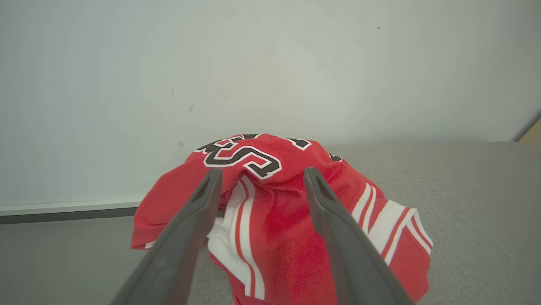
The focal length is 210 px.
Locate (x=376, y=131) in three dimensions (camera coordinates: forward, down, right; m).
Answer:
(0.521, -0.093, 0.269)

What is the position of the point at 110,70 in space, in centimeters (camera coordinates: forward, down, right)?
(34.7, -17.1, -28.0)

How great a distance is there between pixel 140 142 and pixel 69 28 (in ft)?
0.731

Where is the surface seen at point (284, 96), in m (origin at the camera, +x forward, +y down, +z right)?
(0.427, -0.149, 0.028)

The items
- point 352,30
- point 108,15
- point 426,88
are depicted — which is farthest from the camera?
point 426,88

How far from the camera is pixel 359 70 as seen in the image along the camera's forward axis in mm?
411

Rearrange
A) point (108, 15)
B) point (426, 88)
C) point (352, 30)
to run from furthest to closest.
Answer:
point (426, 88), point (352, 30), point (108, 15)

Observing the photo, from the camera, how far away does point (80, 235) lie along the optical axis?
498mm

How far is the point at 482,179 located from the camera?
0.302 metres

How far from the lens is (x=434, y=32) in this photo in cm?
37.6

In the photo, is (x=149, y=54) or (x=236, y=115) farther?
(x=236, y=115)

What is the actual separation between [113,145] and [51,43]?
20.2 centimetres

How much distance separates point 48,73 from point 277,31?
406 mm

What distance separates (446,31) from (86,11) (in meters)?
0.625

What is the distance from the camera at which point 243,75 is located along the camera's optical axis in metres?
0.388

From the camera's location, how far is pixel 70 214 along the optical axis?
0.531 m

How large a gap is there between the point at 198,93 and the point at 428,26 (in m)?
0.452

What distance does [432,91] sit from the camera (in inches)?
18.18

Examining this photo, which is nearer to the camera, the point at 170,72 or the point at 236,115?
the point at 170,72

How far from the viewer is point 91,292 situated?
42.2 cm

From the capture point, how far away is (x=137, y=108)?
1.308 ft

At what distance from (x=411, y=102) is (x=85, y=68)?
66.6 centimetres

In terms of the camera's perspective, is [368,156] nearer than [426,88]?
Yes
